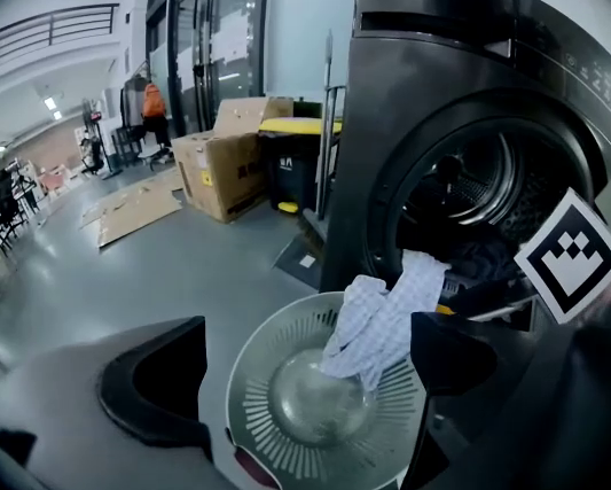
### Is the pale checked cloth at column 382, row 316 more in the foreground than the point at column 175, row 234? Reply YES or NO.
YES

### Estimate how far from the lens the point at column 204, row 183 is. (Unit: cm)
Somewhere near 84.0 cm.

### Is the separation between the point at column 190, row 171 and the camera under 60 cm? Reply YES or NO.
NO

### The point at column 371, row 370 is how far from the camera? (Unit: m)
About 0.351 m from the camera.

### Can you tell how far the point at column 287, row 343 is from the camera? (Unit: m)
Looks like 0.395 m.

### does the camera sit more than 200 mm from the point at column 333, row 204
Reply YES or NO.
YES

